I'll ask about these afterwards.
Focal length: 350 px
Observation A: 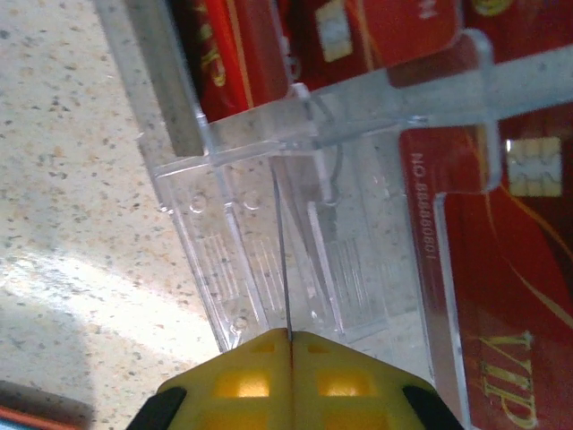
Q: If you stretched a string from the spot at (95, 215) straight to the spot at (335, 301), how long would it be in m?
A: 0.113
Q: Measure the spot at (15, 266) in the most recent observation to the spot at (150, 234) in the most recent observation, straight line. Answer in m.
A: 0.060
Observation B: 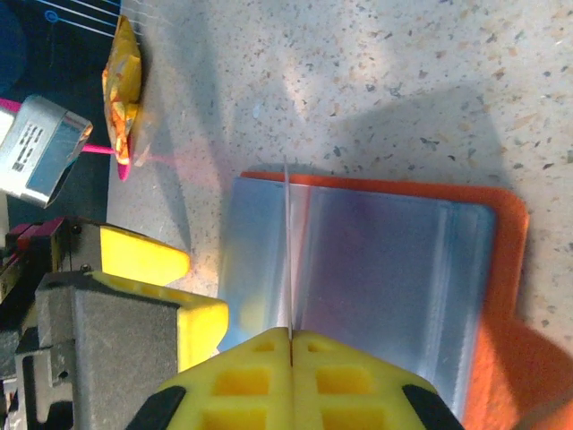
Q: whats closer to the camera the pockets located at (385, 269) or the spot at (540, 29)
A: spot at (540, 29)
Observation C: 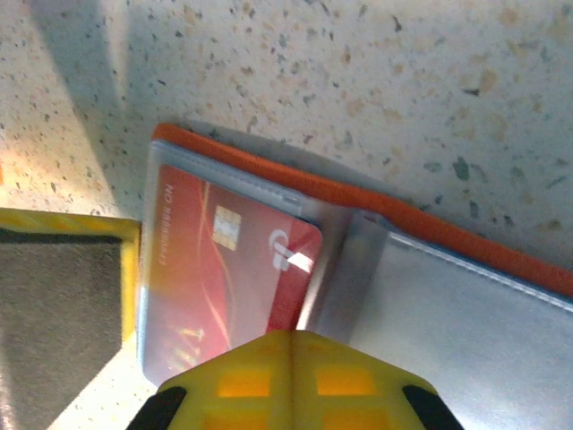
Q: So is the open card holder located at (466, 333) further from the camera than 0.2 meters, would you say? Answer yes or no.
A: No.
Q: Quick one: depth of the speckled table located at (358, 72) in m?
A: 0.081
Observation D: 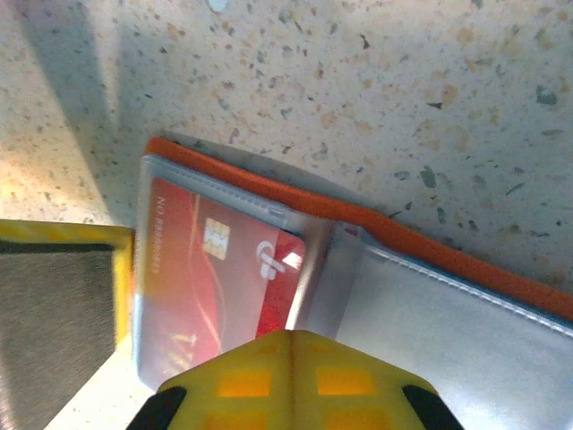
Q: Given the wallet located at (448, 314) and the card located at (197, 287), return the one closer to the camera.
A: wallet
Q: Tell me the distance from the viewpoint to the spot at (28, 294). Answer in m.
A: 0.079
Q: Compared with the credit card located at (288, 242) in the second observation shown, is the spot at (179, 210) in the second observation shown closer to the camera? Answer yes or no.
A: No.
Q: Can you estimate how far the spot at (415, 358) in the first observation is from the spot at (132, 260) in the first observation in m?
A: 0.144
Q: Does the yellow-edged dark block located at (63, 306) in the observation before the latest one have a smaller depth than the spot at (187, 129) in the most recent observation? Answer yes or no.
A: Yes.
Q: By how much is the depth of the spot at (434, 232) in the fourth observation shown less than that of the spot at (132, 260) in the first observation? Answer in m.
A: 0.072
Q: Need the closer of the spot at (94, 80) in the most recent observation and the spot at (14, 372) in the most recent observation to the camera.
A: spot at (14, 372) in the most recent observation
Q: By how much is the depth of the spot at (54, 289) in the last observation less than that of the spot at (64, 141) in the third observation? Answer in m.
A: 0.053
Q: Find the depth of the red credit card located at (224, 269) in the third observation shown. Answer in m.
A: 0.102
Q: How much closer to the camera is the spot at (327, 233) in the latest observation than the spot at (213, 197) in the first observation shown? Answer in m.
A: 0.062
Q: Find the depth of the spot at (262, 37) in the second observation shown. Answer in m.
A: 0.192
